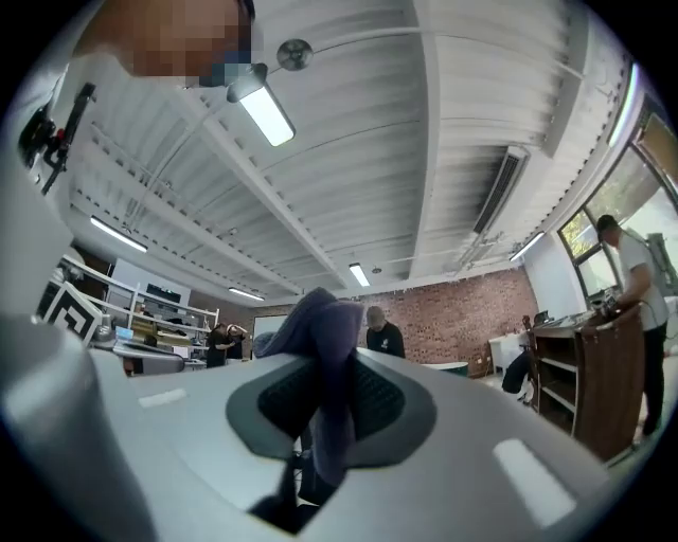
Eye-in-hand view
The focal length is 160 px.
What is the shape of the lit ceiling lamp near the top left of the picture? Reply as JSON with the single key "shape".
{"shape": "rectangular"}
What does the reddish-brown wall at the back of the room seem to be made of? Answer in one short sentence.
It seems to be made of brick.
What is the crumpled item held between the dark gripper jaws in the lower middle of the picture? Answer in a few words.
A piece of cloth
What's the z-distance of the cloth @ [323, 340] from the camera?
3.5 inches
